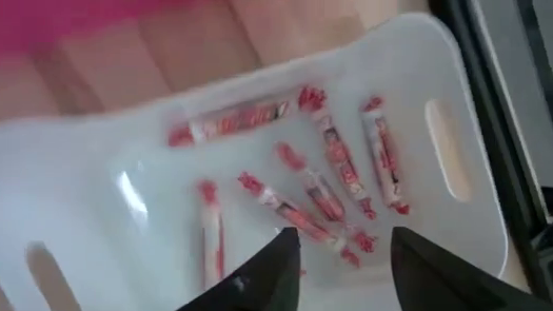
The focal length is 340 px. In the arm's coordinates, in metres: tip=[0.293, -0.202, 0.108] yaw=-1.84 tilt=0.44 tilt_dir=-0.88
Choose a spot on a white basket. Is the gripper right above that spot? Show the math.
White basket: at (449, 63)
Where the gripper would land: (294, 215)
Error right in the image ~ 0.061 m
Error up in the image ~ 0.077 m
Image right, in the arm's axes = (cos(yaw), sin(yaw)) = (cos(-1.84), sin(-1.84)) = (-0.266, -0.964)
Image up, in the arm's axes = (-sin(yaw), cos(yaw)) = (0.964, -0.266)
Move = error right * image right + error up * image up = 0.061 * (-0.266, -0.964) + 0.077 * (0.964, -0.266) = (0.058, -0.079) m
Goal = tip + move = (0.293, -0.202) + (0.058, -0.079) = (0.351, -0.281) m
Distance to move = sqrt(0.058**2 + (-0.079)**2) = 0.098 m
Lined up (within 0.02 m)? 0.098 >= 0.02, so no
